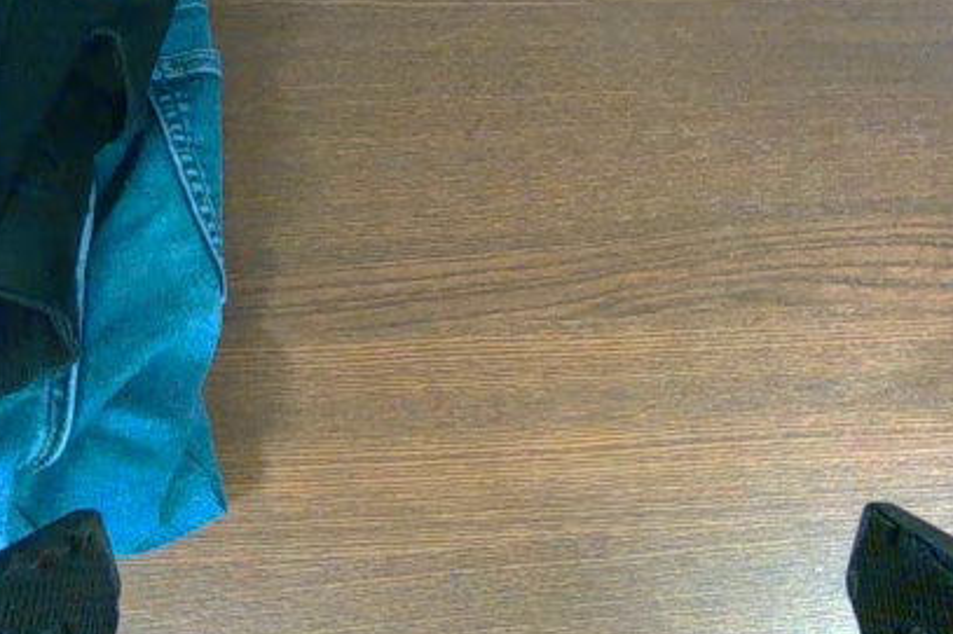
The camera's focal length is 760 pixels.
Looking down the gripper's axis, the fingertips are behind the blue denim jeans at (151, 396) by 178 millimetres.
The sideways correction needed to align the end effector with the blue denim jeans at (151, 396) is 134 millimetres left.
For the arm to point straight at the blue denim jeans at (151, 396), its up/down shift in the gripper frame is 101 millimetres down.
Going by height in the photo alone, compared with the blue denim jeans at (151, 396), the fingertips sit lower.
